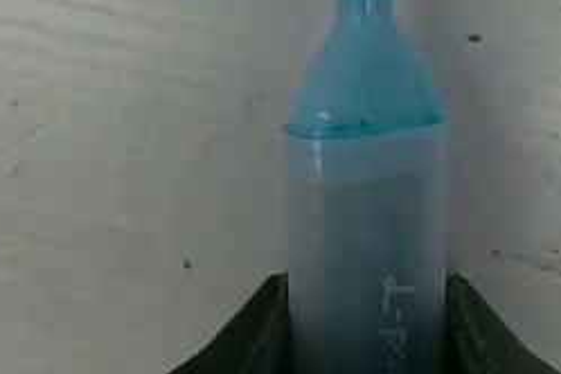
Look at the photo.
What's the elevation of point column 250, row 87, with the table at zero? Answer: 0.0 cm
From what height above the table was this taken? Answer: 13.2 cm
